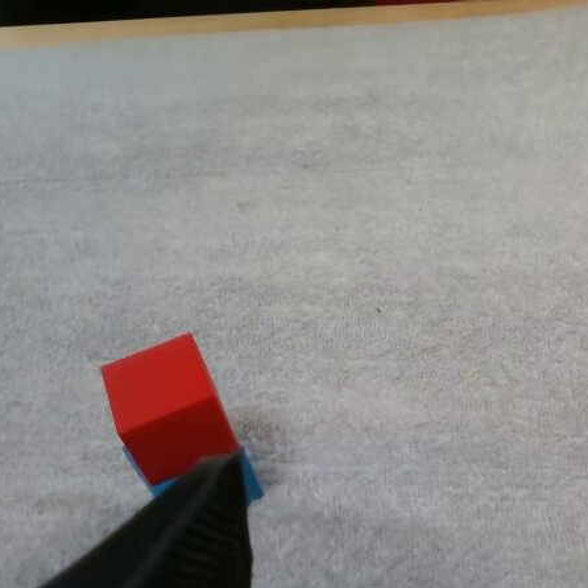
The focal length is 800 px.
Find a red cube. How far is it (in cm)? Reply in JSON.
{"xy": [169, 418], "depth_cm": 31.5}
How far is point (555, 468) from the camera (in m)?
0.36
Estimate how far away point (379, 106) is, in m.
0.58
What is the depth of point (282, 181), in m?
0.53
